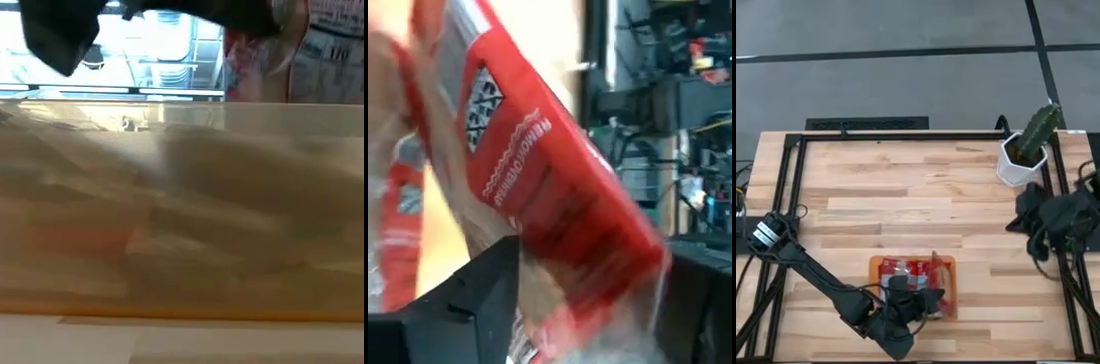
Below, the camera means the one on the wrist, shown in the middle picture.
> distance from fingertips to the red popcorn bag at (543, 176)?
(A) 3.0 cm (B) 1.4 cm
(A)
